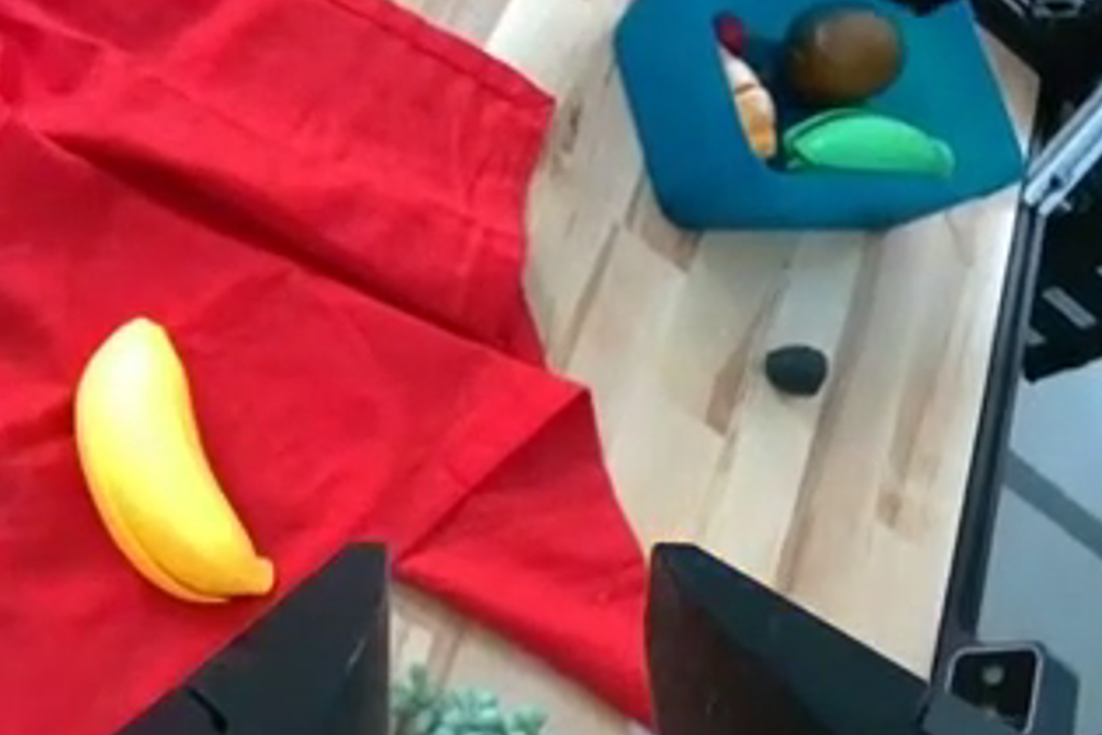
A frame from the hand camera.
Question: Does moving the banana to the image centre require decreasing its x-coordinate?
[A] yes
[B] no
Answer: B

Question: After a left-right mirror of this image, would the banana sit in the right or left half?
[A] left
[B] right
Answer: B

